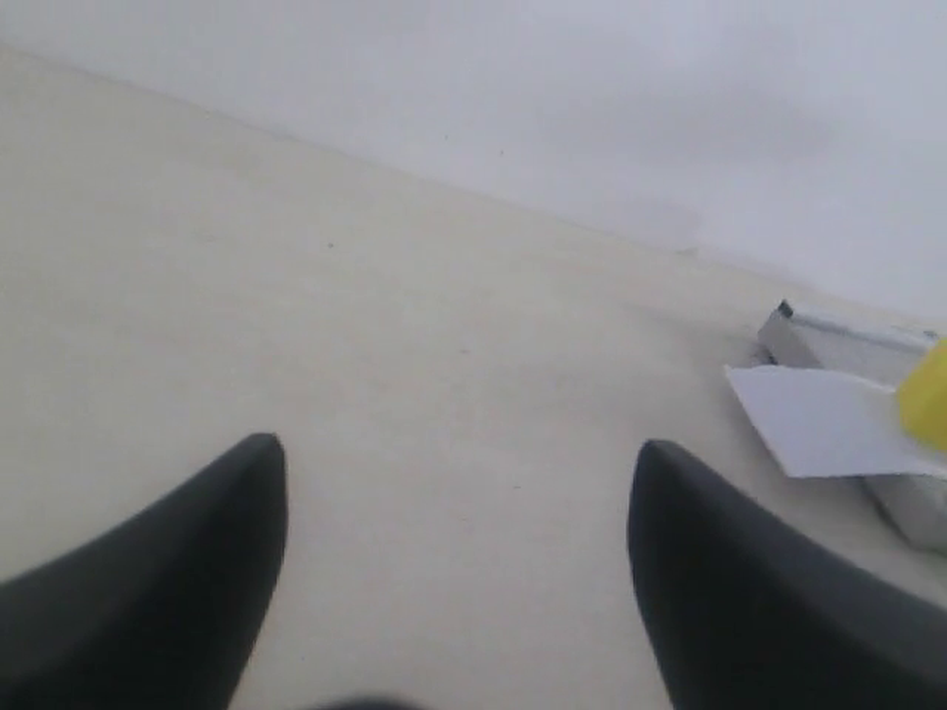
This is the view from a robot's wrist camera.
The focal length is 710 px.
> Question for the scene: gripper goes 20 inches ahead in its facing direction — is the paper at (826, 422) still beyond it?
no
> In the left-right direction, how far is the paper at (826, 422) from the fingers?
right 24.9 centimeters
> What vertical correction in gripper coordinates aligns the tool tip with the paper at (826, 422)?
down 16.1 centimeters
